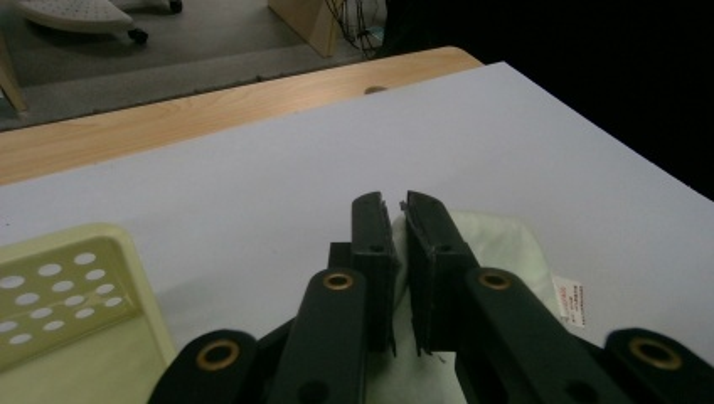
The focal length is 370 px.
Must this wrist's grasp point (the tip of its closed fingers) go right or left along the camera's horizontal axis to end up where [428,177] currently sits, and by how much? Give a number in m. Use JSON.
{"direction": "right", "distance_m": 0.066}

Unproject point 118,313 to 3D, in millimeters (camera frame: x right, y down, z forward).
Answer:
(-153, 72, 233)

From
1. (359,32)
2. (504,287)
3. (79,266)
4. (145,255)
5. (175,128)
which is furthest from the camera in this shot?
(359,32)

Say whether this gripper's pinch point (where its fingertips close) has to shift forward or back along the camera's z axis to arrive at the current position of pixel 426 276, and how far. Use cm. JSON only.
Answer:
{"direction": "back", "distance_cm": 3.4}

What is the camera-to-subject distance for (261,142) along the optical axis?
37.4 centimetres

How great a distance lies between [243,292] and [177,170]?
0.137 meters

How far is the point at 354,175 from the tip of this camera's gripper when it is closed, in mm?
257

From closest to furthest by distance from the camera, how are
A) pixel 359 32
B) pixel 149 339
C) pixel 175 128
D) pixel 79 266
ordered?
pixel 79 266 < pixel 149 339 < pixel 175 128 < pixel 359 32

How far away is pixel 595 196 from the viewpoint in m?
0.419

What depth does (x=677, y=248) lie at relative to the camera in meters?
0.388

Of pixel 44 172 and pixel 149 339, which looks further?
pixel 44 172

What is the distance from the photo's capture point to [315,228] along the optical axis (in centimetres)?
31.7

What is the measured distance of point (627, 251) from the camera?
1.217ft

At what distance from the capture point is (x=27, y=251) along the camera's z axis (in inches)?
6.88

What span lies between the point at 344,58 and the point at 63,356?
1671 millimetres

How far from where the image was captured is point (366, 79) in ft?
1.734

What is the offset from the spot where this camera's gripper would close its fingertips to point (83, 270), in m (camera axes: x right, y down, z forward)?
(-0.157, 0.029, 0.082)

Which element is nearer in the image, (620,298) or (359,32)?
(620,298)

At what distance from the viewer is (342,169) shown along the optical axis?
37.0 centimetres

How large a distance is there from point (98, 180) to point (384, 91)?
0.334m

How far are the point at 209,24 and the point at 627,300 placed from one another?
1879 mm

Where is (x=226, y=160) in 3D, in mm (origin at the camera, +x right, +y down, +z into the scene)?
(-125, -40, 348)

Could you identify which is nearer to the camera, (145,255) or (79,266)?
(79,266)

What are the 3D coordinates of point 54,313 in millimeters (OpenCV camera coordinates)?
(-170, 63, 203)

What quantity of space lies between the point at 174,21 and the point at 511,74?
163.0cm

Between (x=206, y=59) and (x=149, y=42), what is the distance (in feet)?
0.815

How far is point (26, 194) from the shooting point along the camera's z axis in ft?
0.934
